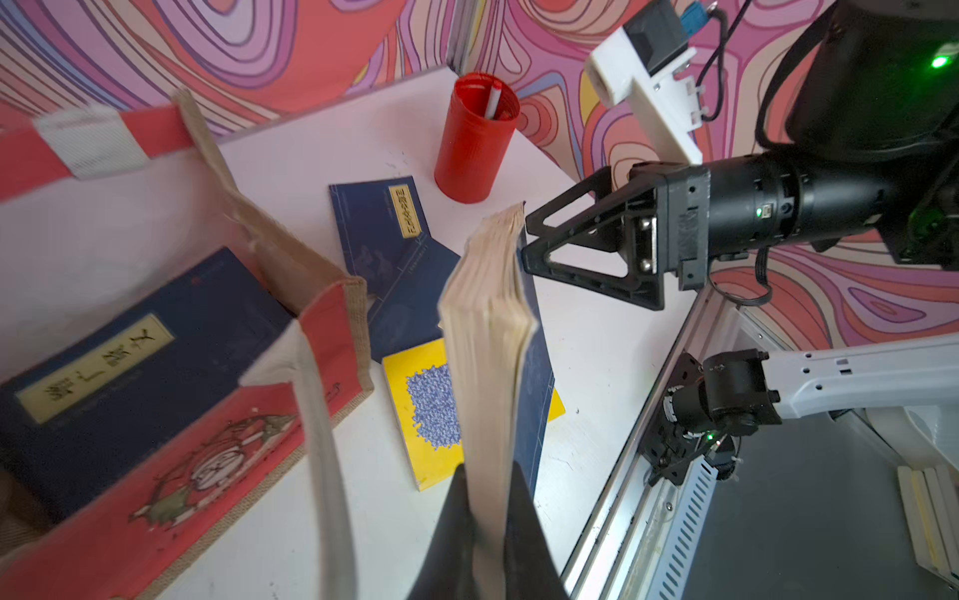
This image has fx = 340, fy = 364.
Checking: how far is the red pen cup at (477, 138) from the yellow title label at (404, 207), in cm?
15.1 cm
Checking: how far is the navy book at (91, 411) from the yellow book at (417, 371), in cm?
26.9 cm
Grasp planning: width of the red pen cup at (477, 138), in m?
0.100 m
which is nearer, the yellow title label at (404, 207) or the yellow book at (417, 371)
the yellow book
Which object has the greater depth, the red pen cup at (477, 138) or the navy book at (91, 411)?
the red pen cup
